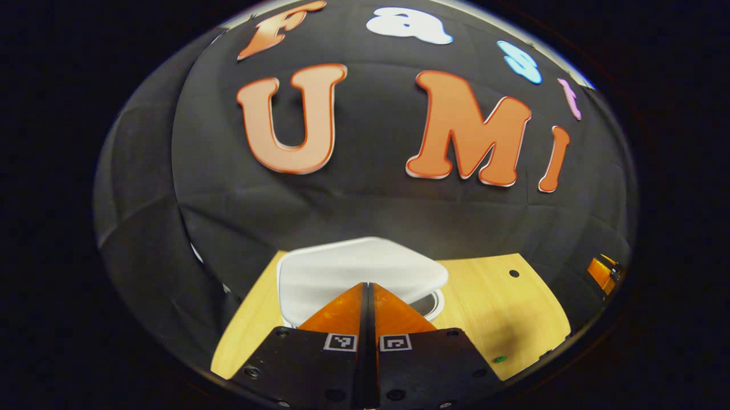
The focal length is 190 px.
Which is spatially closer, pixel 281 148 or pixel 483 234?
pixel 281 148

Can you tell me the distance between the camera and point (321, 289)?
0.21 metres

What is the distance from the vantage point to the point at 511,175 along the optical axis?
1.337ft

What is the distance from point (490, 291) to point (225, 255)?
41.01 inches

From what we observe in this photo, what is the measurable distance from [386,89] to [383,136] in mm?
130

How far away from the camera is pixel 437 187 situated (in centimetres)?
45.7

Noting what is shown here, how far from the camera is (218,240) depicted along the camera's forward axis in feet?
1.77

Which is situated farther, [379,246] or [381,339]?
[379,246]

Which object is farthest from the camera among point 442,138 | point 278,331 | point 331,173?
point 331,173

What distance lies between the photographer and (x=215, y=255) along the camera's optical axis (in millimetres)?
551

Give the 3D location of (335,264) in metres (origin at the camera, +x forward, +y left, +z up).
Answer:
(0.264, 0.046, -0.095)

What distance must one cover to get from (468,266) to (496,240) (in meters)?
0.16

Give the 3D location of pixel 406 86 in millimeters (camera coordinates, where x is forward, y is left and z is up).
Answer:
(307, -91, 307)

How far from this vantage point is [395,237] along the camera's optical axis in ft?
1.88

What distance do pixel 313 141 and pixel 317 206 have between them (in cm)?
21.7

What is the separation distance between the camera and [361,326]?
8.4 centimetres

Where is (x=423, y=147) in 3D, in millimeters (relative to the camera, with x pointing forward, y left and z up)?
(392, -136, 165)

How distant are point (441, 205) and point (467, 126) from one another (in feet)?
0.86

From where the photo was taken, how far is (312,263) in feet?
0.85

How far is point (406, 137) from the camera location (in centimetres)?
38.1

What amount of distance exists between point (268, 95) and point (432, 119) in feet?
1.32

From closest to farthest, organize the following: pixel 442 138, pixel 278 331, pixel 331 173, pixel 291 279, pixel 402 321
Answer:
pixel 278 331, pixel 402 321, pixel 291 279, pixel 442 138, pixel 331 173
